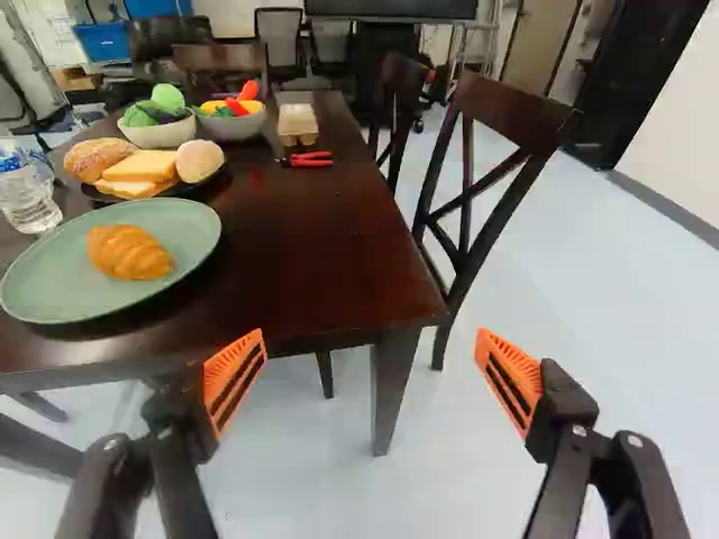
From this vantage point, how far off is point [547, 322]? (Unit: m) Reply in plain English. 1.173 meters, roughly.
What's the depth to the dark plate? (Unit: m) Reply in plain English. Close to 0.504 meters.
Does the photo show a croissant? Yes.
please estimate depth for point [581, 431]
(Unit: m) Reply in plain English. Around 0.104 meters.
